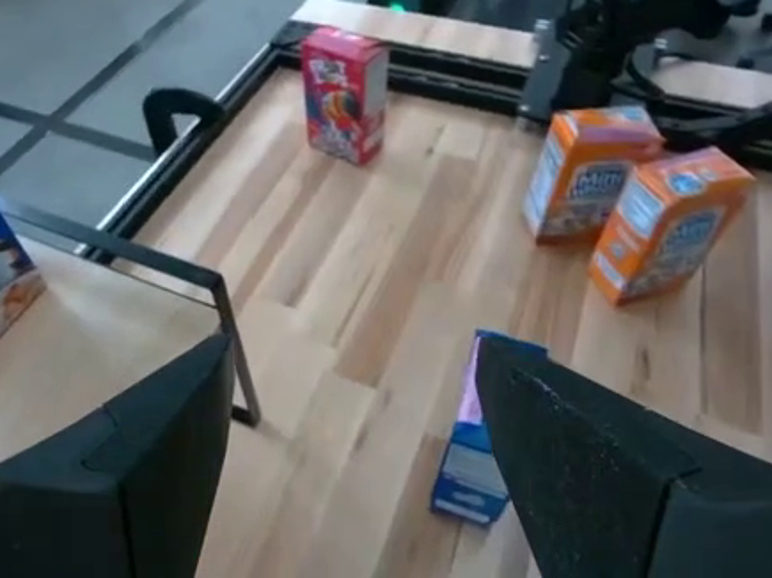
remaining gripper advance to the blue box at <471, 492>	7 inches
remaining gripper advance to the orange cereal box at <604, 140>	14 inches
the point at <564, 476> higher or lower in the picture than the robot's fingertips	lower
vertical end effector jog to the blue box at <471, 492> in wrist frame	7 inches down
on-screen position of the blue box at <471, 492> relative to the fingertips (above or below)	below
